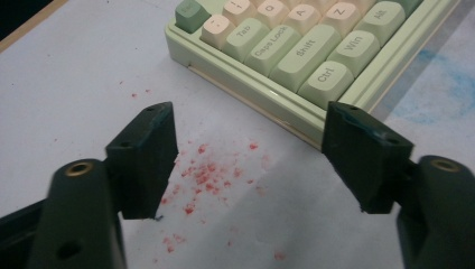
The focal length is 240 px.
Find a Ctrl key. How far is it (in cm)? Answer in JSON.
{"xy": [331, 80], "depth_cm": 11.4}
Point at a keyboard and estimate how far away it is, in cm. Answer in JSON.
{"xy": [296, 54], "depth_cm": 12.6}
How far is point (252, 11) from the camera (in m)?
0.151
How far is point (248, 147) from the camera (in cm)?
14.2
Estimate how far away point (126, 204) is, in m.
0.079
